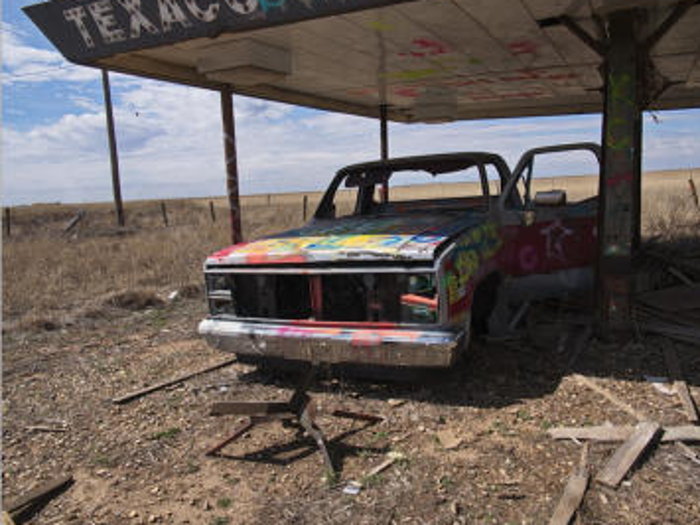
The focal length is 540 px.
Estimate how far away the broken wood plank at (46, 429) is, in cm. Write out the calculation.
Endpoints: (26, 427), (67, 429)
Real size ≈ 23.1 cm
Apparent size = √((67 - 26)² + (429 - 427)²) = 41 px
Distance from the camera = focal length · real size / apparent size = 540 · 23.1 / 41 = 304.2 cm
